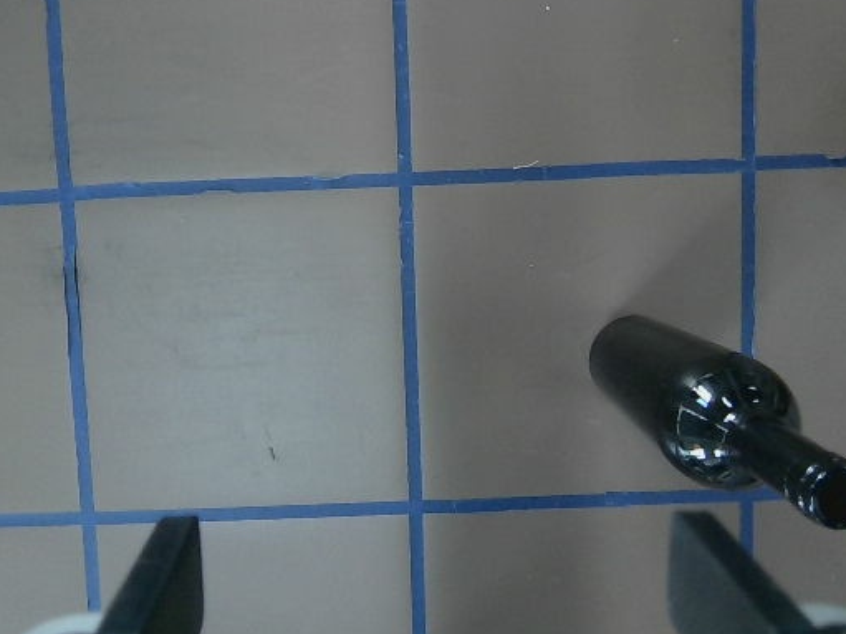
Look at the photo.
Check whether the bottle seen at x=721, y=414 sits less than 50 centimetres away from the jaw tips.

yep

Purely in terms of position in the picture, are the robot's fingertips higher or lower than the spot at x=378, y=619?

higher

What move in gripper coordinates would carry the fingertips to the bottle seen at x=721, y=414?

right by 15.9 centimetres, down by 4.3 centimetres and forward by 21.1 centimetres

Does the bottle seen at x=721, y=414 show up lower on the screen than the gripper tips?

nope

